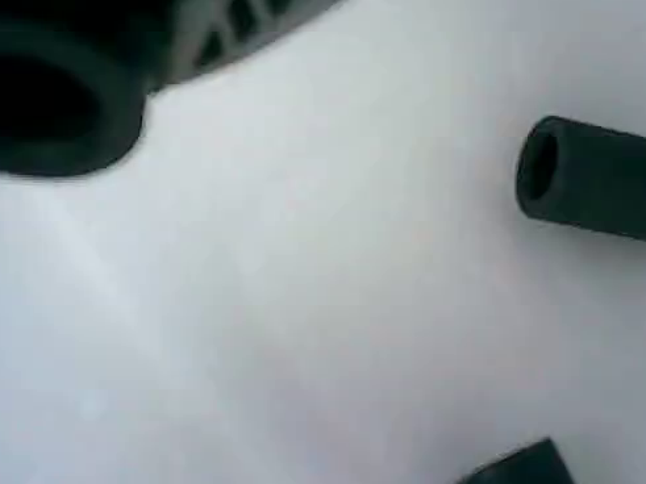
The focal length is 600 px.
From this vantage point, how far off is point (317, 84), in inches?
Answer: Estimated at 4.5 in.
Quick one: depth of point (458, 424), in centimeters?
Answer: Approximately 10.8 cm.
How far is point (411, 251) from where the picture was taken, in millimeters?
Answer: 112 mm or so.
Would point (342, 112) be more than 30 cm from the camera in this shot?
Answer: no
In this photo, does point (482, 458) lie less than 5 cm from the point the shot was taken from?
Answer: no
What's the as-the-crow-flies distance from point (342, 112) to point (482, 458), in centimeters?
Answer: Estimated: 6.9 cm.
